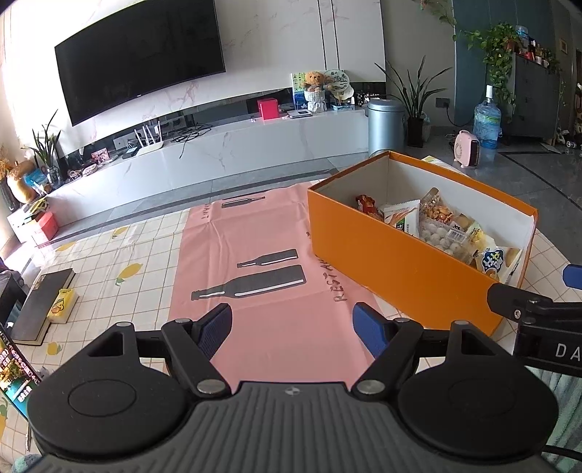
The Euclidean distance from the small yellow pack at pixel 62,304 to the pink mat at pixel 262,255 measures 38.9 cm.
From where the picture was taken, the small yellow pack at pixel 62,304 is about 35.0 cm away.
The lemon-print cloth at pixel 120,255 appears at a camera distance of 48.1 cm.
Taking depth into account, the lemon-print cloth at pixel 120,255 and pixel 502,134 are 287.7 cm apart.
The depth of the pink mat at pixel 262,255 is 43.3 cm.
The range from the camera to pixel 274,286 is 37.6 cm.
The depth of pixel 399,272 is 28.7 cm.
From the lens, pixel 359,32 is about 144.7 cm away.
